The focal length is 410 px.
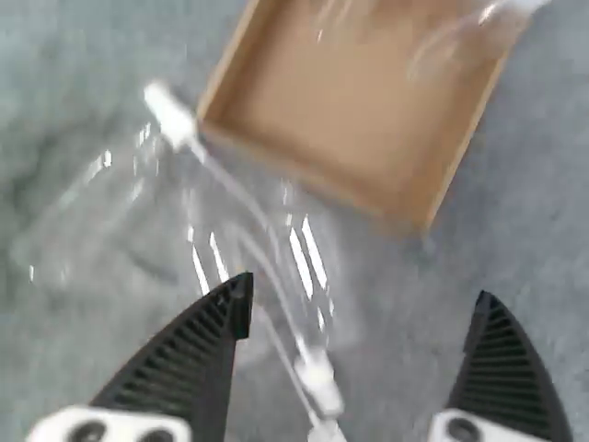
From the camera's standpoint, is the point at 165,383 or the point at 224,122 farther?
the point at 224,122

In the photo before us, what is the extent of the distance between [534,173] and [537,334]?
0.118 meters

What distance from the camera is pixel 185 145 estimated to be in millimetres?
285

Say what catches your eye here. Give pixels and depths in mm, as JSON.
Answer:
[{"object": "cardboard box", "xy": [368, 102], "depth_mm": 300}]

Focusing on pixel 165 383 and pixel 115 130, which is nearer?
pixel 165 383

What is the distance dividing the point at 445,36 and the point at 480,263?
16.7 centimetres

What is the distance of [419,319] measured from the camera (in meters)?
0.297

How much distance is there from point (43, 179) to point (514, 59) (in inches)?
13.60

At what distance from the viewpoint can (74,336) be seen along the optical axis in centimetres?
27.5

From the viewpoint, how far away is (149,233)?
0.282 meters

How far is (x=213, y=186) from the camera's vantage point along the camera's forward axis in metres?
0.286

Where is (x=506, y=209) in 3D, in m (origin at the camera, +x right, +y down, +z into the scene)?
(0.149, -0.009, 0.304)

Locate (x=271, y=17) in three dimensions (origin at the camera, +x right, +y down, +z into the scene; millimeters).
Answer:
(-21, -143, 292)

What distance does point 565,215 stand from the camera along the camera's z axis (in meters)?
0.308

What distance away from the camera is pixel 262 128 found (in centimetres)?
29.5

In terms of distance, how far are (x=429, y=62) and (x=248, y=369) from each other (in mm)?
254

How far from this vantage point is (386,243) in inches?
11.65
